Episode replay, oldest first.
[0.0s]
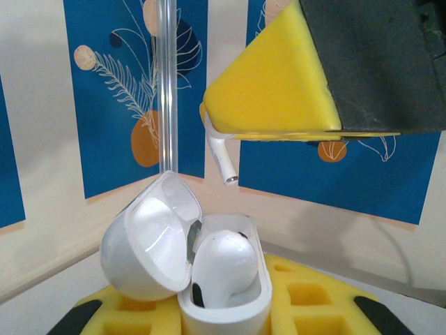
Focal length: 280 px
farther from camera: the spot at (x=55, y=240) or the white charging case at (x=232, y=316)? spot at (x=55, y=240)
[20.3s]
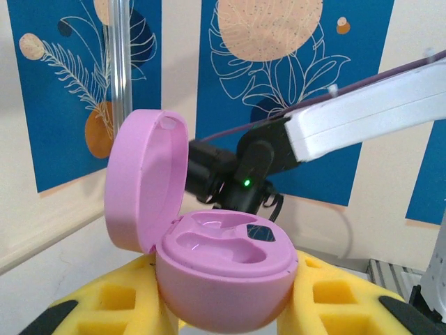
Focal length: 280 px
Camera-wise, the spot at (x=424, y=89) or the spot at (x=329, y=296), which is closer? spot at (x=329, y=296)
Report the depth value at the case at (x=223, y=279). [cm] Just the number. 6.2
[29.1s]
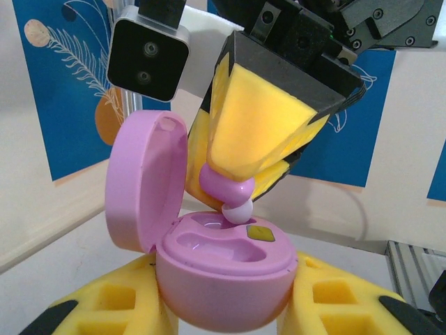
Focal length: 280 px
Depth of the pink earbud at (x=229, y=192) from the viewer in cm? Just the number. 9.6
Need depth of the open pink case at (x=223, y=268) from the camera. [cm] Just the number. 7.0
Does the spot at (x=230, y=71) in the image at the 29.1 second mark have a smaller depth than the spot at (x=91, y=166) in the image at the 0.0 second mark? yes
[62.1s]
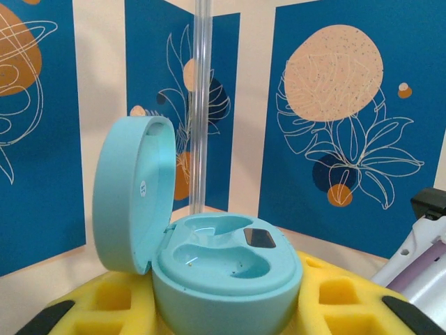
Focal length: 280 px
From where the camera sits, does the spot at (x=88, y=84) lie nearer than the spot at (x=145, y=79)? yes
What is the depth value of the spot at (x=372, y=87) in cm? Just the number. 64.0
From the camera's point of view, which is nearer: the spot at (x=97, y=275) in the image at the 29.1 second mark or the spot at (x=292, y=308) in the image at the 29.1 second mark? spot at (x=292, y=308) in the image at the 29.1 second mark
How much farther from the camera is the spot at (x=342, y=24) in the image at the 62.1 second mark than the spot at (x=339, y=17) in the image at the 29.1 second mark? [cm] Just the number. 48.0
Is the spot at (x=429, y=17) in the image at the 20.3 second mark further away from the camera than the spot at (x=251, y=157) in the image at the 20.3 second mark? yes
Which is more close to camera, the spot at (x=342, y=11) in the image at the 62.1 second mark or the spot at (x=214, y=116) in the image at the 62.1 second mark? spot at (x=342, y=11) in the image at the 62.1 second mark
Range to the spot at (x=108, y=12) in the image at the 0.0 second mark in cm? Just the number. 60.6
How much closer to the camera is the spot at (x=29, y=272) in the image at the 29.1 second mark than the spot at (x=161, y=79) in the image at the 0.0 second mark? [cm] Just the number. 24.3
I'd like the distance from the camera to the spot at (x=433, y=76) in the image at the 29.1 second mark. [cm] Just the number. 52.8
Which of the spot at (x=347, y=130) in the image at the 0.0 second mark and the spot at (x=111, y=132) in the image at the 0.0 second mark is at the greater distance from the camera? spot at (x=111, y=132) in the image at the 0.0 second mark
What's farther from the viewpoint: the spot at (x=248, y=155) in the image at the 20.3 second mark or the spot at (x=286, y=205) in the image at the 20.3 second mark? spot at (x=286, y=205) in the image at the 20.3 second mark
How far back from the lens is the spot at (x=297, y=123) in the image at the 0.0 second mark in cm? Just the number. 7.4
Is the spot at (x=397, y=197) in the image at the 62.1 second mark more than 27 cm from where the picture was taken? yes
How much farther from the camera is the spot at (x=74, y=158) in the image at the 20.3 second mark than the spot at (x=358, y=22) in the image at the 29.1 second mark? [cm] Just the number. 51.7
